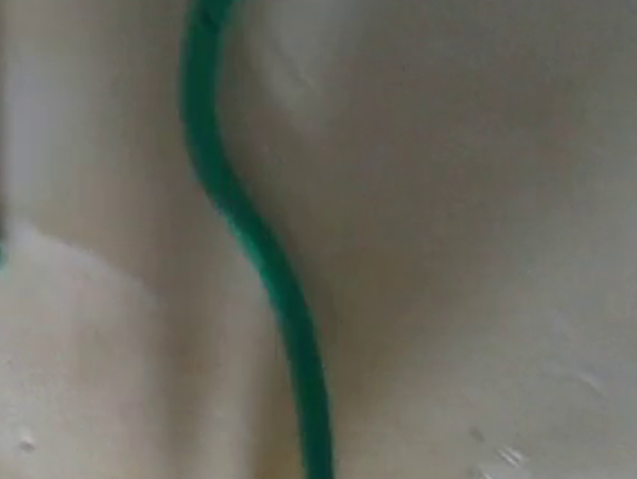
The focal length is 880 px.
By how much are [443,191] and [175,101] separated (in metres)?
0.024

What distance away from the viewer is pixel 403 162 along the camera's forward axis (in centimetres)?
7.8

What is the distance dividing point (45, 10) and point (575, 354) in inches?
2.18

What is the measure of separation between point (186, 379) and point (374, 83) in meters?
0.032

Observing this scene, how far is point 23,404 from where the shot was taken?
8.6 centimetres

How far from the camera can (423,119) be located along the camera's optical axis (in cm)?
7.6

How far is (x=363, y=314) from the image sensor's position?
0.267 feet

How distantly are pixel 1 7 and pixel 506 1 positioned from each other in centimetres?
4.2

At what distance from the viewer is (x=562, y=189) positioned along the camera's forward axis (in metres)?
0.078

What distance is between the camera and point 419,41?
0.075m

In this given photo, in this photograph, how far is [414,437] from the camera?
0.085 metres

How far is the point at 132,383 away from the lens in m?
0.085

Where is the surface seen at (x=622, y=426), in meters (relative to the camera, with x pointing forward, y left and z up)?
(0.083, -0.027, -0.017)

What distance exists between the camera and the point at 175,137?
0.255 ft

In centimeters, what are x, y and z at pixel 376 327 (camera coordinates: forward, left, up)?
(8.2, -0.5, -0.8)

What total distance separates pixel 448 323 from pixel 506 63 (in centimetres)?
2.3

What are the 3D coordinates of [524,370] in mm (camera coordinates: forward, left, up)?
(82, -18, -12)
